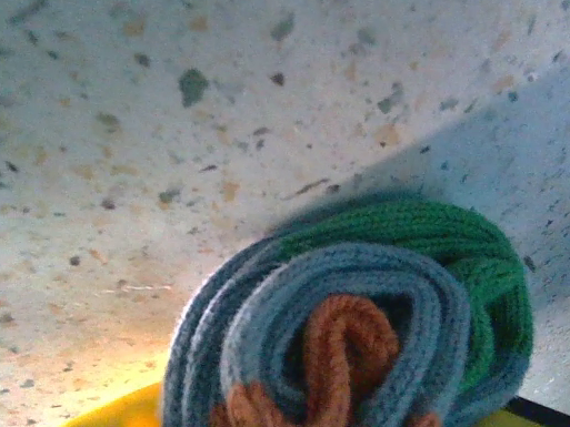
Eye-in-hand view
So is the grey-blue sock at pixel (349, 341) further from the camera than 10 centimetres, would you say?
No.

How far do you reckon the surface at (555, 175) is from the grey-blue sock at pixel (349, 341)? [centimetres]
6.1 centimetres.

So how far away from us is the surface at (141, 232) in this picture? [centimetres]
6.1 centimetres.

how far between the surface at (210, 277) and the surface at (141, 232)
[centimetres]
1.3 centimetres.

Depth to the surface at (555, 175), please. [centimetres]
9.0 centimetres.

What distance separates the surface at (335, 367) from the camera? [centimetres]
5.7 centimetres.

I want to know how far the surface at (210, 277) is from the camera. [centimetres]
6.7 centimetres.

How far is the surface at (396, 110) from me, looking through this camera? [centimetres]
6.2 centimetres.

